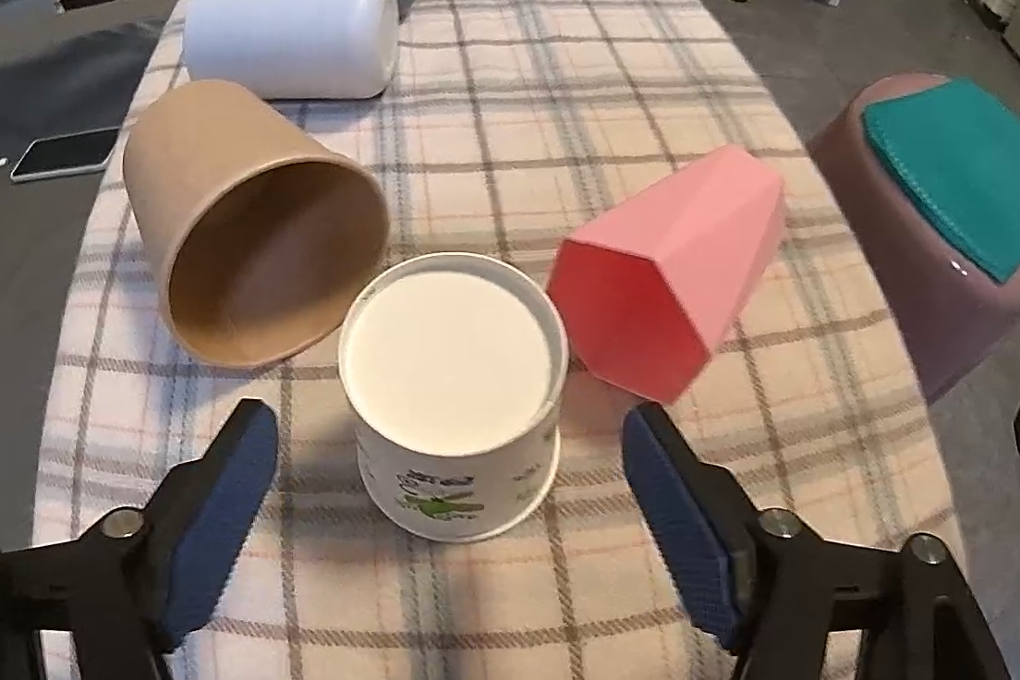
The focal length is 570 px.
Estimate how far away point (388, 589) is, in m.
0.166
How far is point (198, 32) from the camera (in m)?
0.250
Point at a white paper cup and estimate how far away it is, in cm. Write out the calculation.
Location: (451, 356)
Edges: (347, 397), (561, 397)
Apparent size = 561 - 347 = 214 px
Physical size ≈ 4.7 cm
Depth = focal length * physical size / apparent size = 570 * 4.7 / 214 = 12.5 cm
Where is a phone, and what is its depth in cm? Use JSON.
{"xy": [77, 151], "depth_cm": 56.0}
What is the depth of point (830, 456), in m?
0.180
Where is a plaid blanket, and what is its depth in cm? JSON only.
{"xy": [369, 673], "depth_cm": 14.9}
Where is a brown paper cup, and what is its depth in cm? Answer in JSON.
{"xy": [261, 231], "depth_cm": 24.6}
